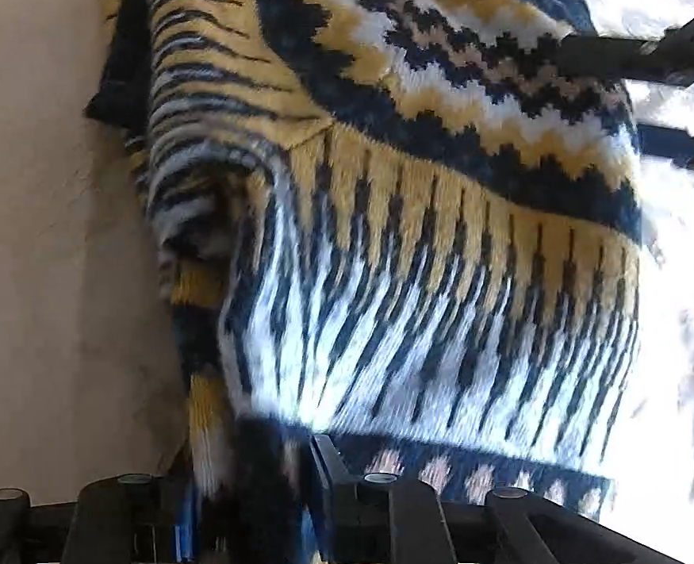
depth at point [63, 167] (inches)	6.4
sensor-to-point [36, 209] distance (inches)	6.2
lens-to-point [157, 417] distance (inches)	6.2
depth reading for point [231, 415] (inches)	4.6
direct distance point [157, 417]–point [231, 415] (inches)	2.0
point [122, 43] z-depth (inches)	6.9
